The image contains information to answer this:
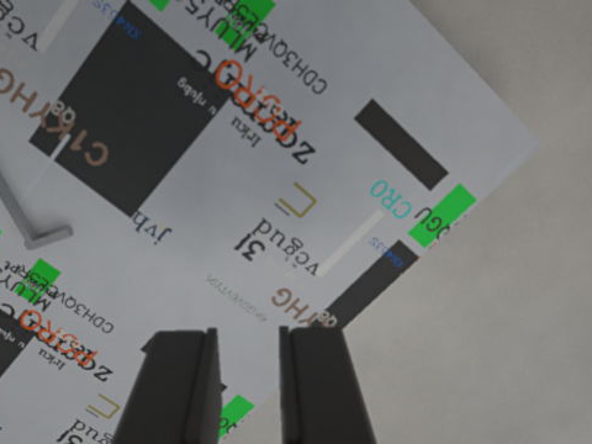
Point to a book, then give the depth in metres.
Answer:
(157, 189), 0.129 metres

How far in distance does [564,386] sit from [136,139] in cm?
20.0

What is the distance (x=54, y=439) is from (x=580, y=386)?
212 millimetres

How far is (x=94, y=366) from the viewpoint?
0.148 m

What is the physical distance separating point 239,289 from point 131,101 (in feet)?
0.209

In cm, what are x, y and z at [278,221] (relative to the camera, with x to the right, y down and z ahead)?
(-0.5, 0.0, 13.5)

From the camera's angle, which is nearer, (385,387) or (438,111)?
(438,111)

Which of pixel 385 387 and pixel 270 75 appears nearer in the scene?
pixel 270 75

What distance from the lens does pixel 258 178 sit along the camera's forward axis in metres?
0.130

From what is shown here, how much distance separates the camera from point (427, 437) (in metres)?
0.207

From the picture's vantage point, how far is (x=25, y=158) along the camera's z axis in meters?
0.123

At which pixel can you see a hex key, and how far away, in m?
(11, 201), 0.124 m

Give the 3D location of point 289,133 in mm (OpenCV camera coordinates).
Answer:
(-2, -25, 126)

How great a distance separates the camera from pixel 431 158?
0.132 m

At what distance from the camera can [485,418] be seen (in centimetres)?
20.6

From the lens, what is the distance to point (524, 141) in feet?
0.434

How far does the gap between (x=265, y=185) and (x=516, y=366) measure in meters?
0.140

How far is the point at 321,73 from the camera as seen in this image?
12.1 cm
